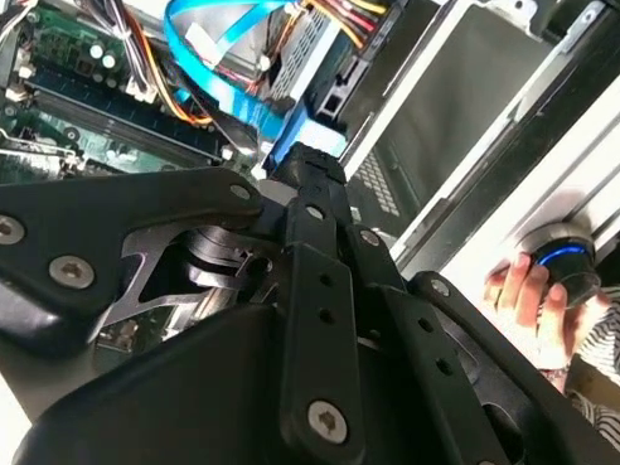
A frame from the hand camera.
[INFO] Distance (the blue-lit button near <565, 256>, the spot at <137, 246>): 18.0 inches
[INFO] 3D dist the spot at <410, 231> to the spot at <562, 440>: 6.2 inches
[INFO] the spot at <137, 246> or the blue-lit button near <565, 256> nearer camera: the spot at <137, 246>
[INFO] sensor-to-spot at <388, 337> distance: 3.8 inches
